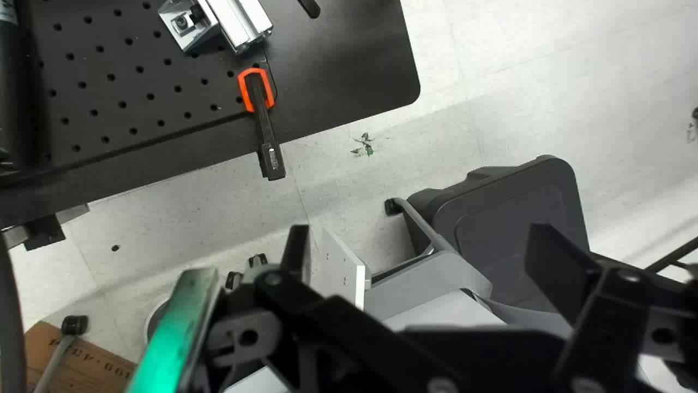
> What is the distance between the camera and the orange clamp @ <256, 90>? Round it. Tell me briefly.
Its depth is about 38 centimeters.
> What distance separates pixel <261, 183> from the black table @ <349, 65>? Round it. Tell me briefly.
81 centimeters or so.
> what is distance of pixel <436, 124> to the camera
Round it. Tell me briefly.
Roughly 130 centimeters.
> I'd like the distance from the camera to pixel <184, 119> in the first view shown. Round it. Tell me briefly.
Estimated at 38 centimeters.
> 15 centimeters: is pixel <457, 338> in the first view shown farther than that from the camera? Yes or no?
no
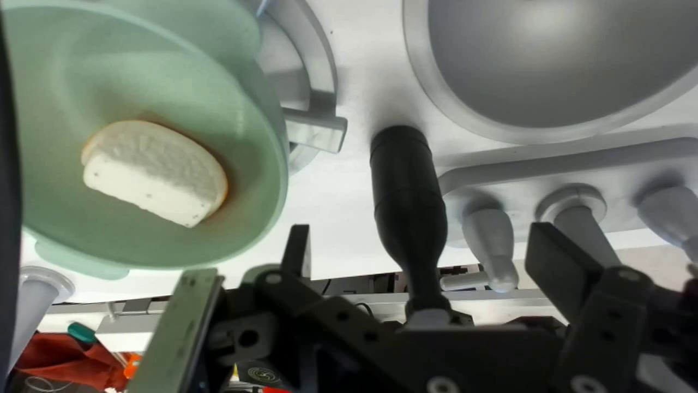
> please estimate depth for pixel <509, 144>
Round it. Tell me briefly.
It's about 23 centimeters away.
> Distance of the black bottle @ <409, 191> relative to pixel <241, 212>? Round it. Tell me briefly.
Looks like 8 centimeters.
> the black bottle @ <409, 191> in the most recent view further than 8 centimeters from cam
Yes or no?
yes
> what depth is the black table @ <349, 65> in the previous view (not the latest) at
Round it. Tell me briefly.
Roughly 42 centimeters from the viewpoint.
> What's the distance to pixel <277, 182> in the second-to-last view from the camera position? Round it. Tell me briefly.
Around 120 centimeters.
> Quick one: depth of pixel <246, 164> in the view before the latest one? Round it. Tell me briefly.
Looks like 116 centimeters.
